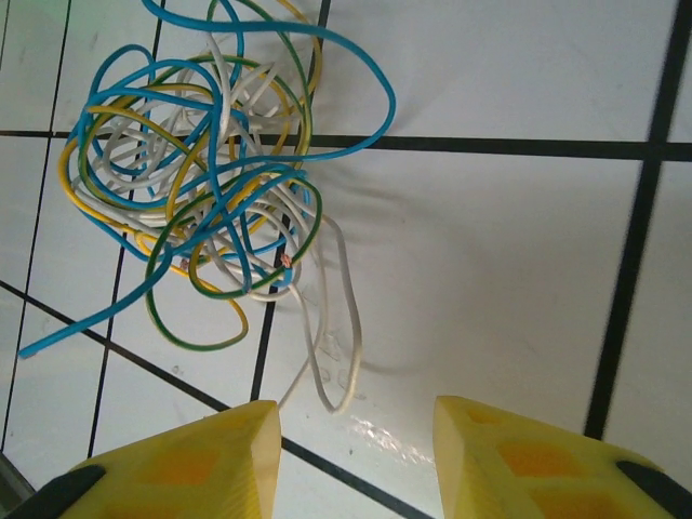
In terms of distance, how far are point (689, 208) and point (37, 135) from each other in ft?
1.069

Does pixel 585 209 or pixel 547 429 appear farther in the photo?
pixel 585 209

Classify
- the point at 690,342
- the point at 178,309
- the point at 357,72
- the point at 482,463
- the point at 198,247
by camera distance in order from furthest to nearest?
the point at 178,309
the point at 357,72
the point at 198,247
the point at 690,342
the point at 482,463

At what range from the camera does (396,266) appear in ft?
0.400

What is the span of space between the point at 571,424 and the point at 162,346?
0.154 metres

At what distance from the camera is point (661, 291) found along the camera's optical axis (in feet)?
0.288

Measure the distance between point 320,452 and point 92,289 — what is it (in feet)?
0.505

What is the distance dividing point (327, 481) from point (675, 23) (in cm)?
14.5

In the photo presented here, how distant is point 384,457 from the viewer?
4.72 inches

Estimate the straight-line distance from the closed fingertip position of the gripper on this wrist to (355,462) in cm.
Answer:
4.0

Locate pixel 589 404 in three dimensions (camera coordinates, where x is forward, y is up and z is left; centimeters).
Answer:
(9.3, -3.1, -5.4)

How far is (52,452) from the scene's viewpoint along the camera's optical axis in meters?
0.228

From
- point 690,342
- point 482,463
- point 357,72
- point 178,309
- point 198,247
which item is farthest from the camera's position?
point 178,309

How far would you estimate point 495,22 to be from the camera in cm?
11.1

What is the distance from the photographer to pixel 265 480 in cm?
8.2

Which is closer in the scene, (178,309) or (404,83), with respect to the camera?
(404,83)

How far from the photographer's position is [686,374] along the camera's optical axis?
0.085 metres

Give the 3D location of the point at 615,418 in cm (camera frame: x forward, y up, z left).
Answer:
(9.1, -3.3, -5.8)

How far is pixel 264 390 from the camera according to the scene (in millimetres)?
147

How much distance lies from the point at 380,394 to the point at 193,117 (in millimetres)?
135

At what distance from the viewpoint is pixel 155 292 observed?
0.186 meters

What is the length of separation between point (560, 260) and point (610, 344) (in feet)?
0.069

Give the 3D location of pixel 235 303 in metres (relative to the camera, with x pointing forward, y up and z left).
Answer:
(0.153, -0.014, 0.040)

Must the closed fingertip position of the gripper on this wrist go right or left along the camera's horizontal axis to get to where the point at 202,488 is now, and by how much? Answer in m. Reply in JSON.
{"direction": "left", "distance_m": 0.022}

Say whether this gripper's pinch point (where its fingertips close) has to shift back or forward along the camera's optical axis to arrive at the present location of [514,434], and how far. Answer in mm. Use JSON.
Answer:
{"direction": "back", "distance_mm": 19}

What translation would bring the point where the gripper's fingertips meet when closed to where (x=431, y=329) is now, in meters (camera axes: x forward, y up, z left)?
(0.022, 0.017, -0.021)

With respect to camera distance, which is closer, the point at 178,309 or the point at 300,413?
the point at 300,413
